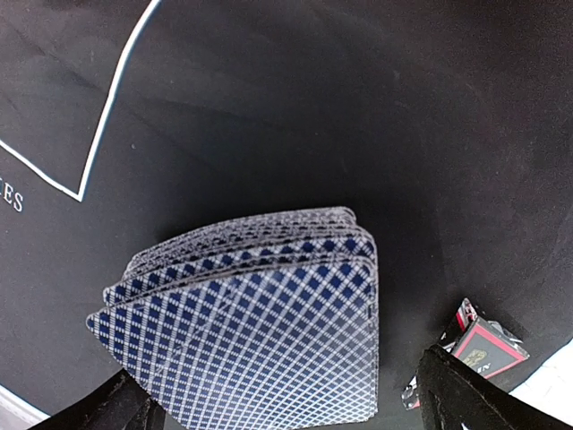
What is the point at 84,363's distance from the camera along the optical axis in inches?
4.66

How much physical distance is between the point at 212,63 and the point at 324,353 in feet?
0.23

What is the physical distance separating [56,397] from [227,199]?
0.22 metres

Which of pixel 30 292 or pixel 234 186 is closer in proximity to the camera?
pixel 234 186

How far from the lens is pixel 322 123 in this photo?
67 millimetres

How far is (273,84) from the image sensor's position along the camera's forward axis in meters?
0.06

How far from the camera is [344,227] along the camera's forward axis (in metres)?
0.06

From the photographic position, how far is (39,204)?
76 mm

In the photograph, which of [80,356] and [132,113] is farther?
[80,356]

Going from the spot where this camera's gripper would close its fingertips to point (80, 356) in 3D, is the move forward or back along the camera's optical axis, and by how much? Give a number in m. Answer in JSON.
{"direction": "forward", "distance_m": 0.022}

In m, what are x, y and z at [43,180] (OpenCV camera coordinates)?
(-0.075, -0.010, 0.072)

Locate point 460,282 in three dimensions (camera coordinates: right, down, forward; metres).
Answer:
(0.059, 0.023, 0.091)

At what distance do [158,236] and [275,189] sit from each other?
3.6 centimetres

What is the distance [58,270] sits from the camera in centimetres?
8.9

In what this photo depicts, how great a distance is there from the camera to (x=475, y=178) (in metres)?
0.07

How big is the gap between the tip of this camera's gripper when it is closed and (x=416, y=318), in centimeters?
4.7

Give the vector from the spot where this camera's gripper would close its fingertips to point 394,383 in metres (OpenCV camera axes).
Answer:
(0.048, 0.026, 0.027)

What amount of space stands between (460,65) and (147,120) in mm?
76

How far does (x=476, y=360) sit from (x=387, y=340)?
43mm

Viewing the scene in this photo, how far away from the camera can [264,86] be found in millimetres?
63

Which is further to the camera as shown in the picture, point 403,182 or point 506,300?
point 506,300

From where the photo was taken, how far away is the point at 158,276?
6.0cm

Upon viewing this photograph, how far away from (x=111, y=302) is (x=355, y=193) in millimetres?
65

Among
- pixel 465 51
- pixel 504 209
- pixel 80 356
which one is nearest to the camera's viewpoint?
pixel 465 51

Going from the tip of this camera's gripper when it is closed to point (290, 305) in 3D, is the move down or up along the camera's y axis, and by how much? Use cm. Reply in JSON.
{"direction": "up", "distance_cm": 3.4}

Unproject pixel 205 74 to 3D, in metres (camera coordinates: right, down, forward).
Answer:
(-0.018, -0.031, 0.061)

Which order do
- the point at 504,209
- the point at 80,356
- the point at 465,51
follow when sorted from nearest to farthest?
the point at 465,51
the point at 504,209
the point at 80,356
